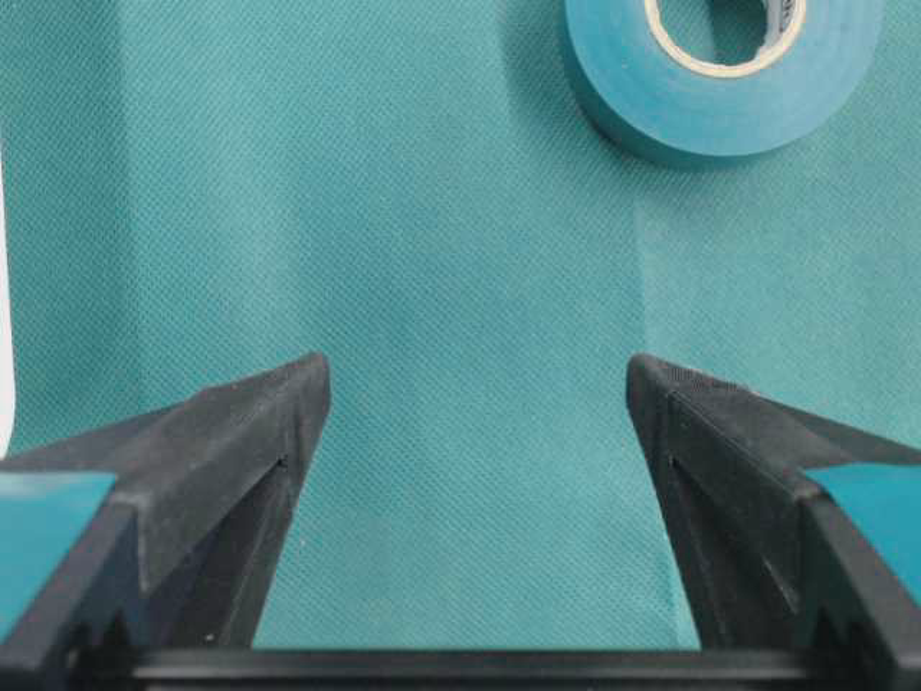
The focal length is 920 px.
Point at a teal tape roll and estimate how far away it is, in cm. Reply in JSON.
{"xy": [677, 108], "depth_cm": 20.3}
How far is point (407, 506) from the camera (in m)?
0.22
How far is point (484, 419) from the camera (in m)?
0.22
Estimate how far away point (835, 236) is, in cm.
22.1
